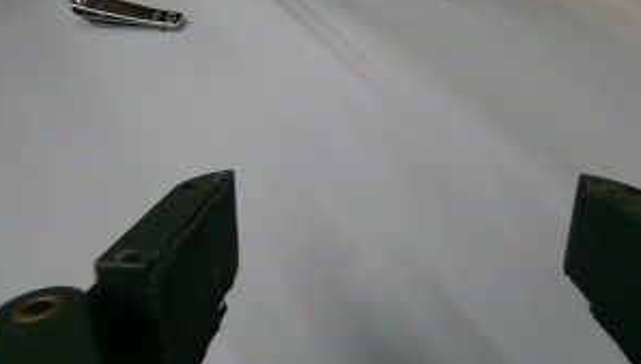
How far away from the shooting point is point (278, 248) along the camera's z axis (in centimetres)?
15.7

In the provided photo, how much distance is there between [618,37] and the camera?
0.600ft

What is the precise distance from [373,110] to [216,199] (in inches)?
4.28

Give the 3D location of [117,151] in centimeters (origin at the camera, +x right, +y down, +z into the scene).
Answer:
(-8.1, -1.2, 19.4)

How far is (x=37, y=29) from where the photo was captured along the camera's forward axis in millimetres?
253

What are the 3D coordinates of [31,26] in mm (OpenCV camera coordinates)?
(-153, -82, 255)

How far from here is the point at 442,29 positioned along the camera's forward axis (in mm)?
202

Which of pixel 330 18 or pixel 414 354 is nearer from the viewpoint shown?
pixel 414 354

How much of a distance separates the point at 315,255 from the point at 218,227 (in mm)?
71

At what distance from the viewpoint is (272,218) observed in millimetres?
164

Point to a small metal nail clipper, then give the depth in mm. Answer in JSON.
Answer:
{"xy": [125, 9], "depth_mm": 236}

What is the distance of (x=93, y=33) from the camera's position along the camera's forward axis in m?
0.24

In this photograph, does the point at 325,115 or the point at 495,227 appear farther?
the point at 325,115

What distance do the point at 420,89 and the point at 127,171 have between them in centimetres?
12.0

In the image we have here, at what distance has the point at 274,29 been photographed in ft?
0.72

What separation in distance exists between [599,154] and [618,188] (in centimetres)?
8.3

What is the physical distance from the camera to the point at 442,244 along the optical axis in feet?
0.48

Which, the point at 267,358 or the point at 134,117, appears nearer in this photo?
the point at 267,358
